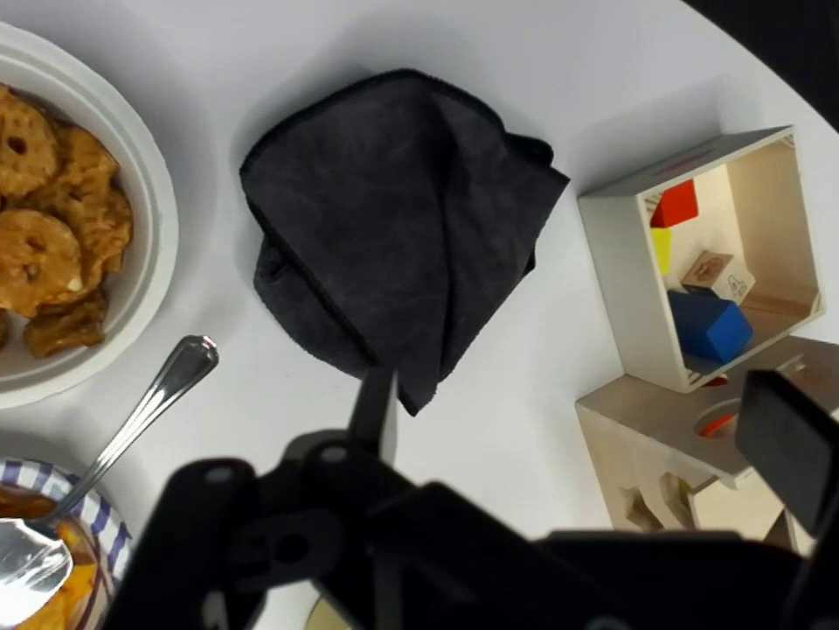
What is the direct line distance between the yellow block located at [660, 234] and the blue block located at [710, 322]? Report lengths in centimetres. 6.4 cm.
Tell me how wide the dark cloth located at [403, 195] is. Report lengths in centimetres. 15.2 cm.
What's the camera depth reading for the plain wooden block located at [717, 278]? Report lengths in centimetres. 43.9 cm.
